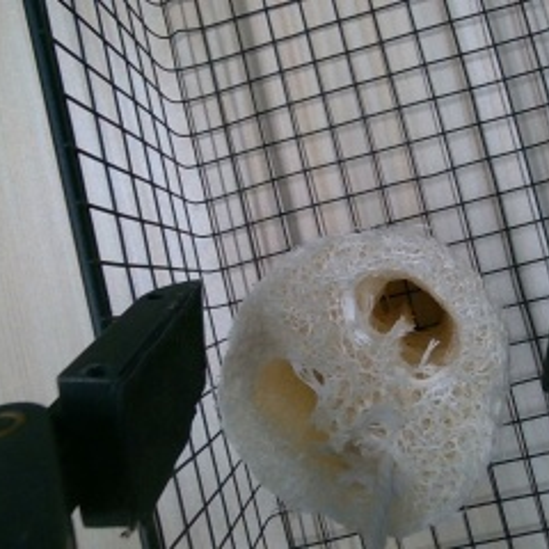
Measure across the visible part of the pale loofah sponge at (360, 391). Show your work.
Actual size ≈ 5.9 cm
Edge pixels: (304, 509), (434, 241)
Apparent size = √((434 − 304)² + (509 − 241)²) = 298 px
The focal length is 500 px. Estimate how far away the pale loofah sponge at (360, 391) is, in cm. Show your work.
Depth = focal length × actual size ÷ apparent size = 500 × 5.9 ÷ 298 = 9.9 cm
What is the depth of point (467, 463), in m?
0.091
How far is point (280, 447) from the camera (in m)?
0.099
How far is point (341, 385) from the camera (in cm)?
9.9
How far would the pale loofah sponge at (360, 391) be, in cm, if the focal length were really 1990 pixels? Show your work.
Depth = focal length × actual size ÷ apparent size = 1990 × 5.9 ÷ 298 = 39.4 cm
